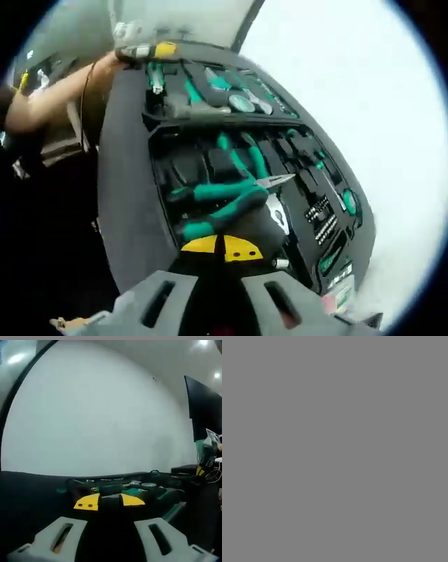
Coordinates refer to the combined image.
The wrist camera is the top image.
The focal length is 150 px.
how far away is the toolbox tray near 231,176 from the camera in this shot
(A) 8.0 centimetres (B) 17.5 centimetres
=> (B) 17.5 centimetres
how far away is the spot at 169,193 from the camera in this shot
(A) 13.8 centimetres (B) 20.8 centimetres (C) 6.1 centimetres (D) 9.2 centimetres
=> (A) 13.8 centimetres
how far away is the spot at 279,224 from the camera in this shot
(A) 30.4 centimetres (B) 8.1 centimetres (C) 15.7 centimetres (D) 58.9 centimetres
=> (C) 15.7 centimetres
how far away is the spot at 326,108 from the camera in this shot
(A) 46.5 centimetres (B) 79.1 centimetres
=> (A) 46.5 centimetres
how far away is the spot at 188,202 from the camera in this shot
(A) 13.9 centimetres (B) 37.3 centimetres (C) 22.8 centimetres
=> (A) 13.9 centimetres
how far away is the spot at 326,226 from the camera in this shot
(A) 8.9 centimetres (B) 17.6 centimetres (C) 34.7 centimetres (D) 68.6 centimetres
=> (B) 17.6 centimetres
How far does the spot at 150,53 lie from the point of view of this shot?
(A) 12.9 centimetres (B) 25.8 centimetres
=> (B) 25.8 centimetres
